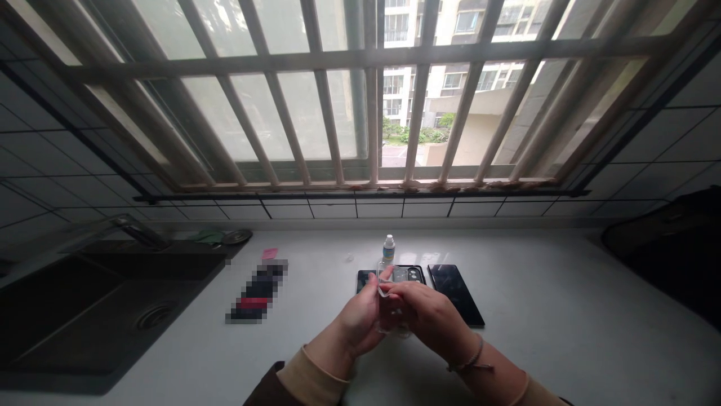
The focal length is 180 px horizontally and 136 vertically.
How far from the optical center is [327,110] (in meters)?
0.402

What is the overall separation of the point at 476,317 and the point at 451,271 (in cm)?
12.1

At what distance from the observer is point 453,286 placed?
0.420 m

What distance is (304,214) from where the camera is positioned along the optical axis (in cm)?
61.8

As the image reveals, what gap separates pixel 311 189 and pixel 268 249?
278 millimetres

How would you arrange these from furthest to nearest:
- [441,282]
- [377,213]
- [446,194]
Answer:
[377,213] > [446,194] > [441,282]

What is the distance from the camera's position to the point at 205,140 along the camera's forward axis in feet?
1.537

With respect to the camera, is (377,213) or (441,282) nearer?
(441,282)

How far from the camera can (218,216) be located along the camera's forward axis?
63.9cm

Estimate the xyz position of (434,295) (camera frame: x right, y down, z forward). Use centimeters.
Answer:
(10.9, 19.3, 28.6)

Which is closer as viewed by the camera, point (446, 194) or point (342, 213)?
point (446, 194)

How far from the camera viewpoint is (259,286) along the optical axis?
42.6 centimetres

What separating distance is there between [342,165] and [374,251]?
349 millimetres

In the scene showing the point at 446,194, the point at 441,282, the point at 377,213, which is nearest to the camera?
the point at 441,282

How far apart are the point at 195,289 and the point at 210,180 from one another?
1.314 feet

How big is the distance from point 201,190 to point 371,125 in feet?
1.917

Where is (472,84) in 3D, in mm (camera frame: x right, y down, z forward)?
(214, -318, 362)

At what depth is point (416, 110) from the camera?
402mm

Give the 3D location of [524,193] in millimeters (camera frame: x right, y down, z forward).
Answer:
(470, -40, 537)

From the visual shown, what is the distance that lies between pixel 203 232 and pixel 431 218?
773 millimetres

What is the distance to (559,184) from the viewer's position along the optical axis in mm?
509

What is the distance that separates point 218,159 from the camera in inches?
20.09
